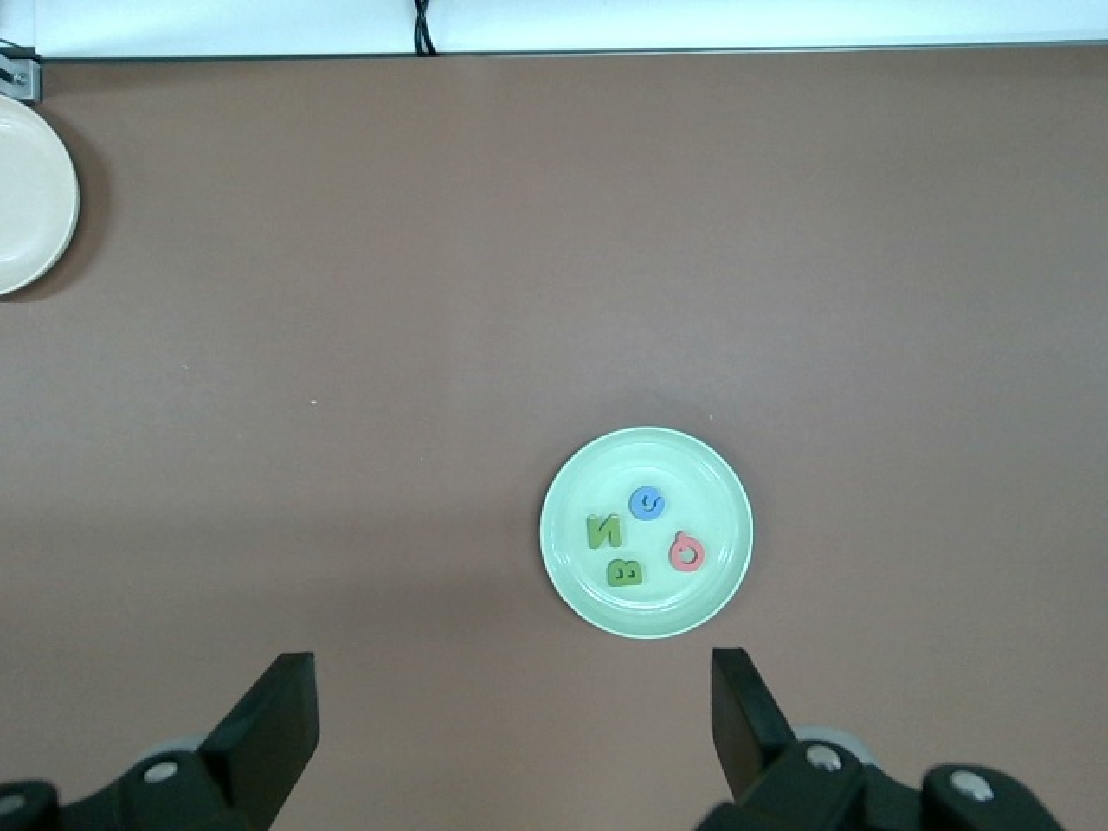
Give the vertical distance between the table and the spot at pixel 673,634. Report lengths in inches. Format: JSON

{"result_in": 1.1}

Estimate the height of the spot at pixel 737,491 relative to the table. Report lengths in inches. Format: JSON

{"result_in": 0.7}

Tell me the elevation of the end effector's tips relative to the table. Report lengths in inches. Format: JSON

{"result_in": 19.2}

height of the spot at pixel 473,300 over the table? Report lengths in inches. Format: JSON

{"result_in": 0.0}

